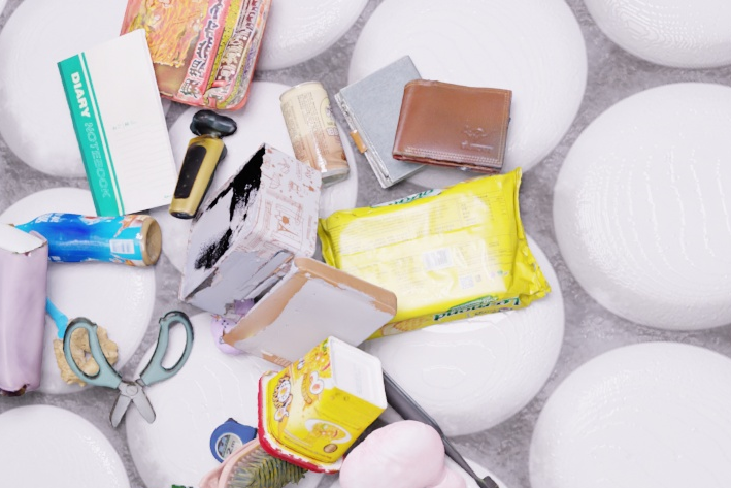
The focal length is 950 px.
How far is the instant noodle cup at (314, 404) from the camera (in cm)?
105.6
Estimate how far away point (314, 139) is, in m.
1.099
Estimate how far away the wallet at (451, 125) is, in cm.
105.9
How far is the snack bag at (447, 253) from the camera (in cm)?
108.0
